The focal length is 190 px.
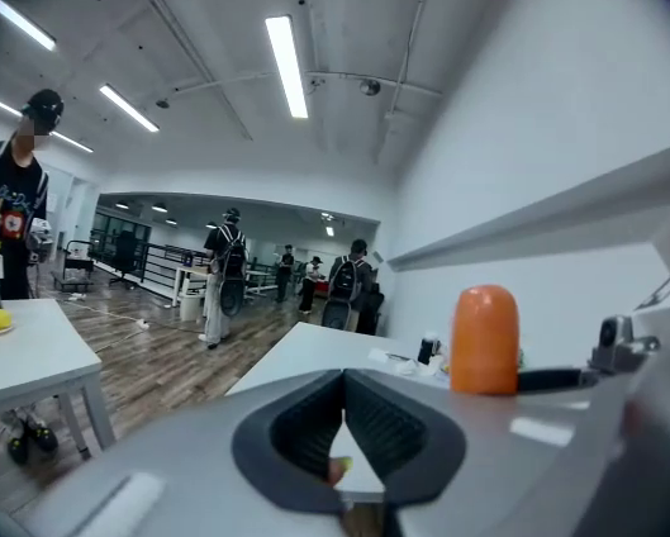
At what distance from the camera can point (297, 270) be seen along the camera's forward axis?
4.785 m

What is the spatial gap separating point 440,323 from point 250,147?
3.955 m

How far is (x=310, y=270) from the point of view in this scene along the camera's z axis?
14.102ft

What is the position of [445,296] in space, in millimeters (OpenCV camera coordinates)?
(860, 220, 1364)

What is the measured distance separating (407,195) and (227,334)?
2.963 meters

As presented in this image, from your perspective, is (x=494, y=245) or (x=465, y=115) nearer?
(x=494, y=245)

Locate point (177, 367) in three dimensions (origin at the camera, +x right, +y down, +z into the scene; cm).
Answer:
(-138.6, 86.6, 128.8)

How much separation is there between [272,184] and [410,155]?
7.286 feet

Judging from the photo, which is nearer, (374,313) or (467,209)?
(467,209)

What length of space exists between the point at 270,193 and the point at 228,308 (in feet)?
6.461

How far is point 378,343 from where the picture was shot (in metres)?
1.009

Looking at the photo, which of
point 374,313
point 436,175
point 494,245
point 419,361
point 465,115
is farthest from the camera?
point 374,313

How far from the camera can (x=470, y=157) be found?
1.030 metres

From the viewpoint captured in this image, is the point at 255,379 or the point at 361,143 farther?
the point at 361,143

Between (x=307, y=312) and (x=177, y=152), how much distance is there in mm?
4520

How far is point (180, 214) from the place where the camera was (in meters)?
4.330

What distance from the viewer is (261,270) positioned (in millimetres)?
4902

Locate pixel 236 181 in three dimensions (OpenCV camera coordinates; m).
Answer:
(-1.736, -1.538, 3.011)

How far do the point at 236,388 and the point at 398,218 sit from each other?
8.684 ft

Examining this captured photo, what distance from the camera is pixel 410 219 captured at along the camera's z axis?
2.056 metres

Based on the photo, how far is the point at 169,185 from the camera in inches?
117.36

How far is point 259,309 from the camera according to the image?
12.132 ft

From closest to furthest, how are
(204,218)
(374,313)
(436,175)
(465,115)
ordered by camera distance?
(465,115), (436,175), (374,313), (204,218)
